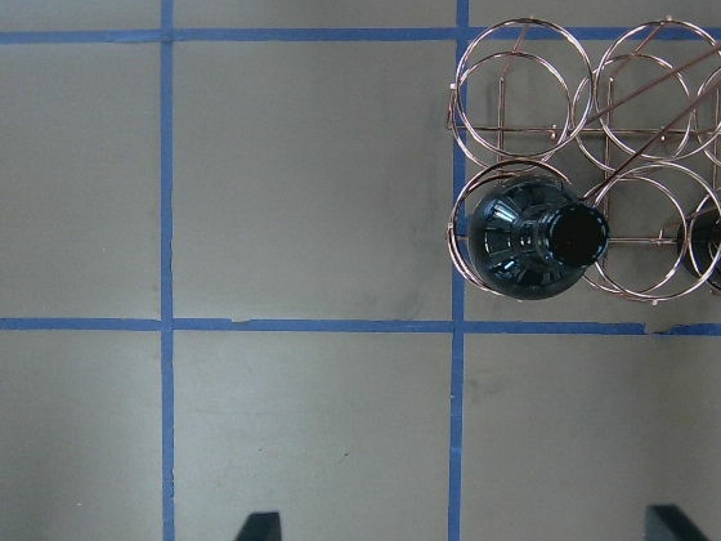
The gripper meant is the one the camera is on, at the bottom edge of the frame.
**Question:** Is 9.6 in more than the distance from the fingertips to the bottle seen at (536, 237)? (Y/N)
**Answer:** Y

